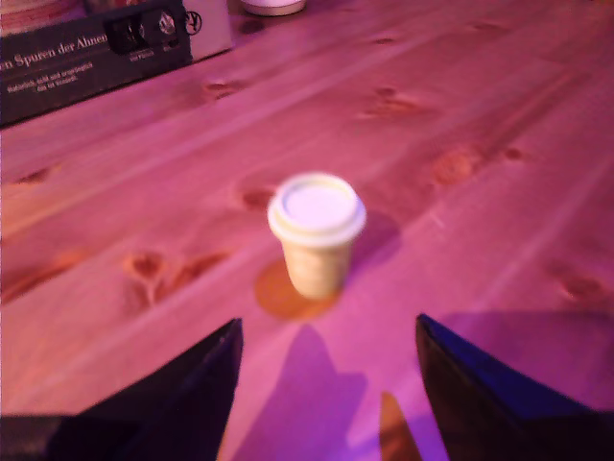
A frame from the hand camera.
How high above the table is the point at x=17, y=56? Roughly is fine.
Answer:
42 mm
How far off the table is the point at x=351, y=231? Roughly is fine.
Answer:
38 mm
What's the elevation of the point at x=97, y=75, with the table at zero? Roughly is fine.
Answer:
16 mm
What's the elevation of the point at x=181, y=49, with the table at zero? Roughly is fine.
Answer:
15 mm
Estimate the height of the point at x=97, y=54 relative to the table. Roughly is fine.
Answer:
30 mm
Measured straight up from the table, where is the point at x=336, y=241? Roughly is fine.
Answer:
38 mm
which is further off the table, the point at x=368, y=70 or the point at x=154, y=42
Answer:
the point at x=154, y=42
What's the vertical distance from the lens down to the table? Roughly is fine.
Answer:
142 mm
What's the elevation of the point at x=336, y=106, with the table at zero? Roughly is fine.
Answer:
0 mm
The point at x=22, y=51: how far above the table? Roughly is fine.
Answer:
44 mm
